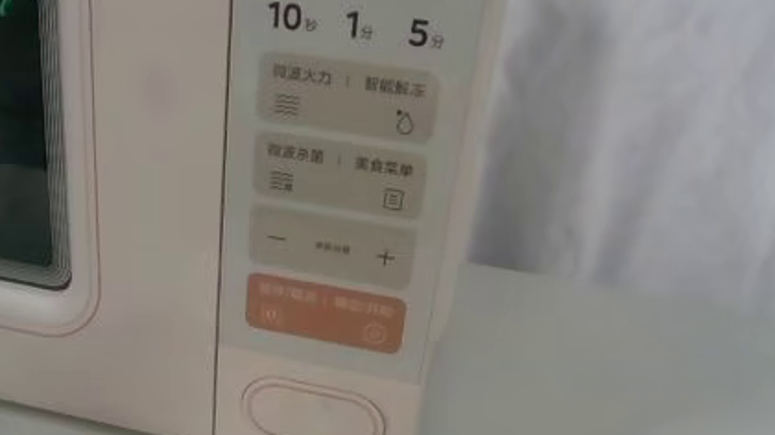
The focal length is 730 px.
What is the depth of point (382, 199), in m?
0.245
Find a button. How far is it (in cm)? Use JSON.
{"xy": [314, 415], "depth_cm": 28.5}
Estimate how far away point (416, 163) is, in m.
0.237
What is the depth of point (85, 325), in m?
0.293
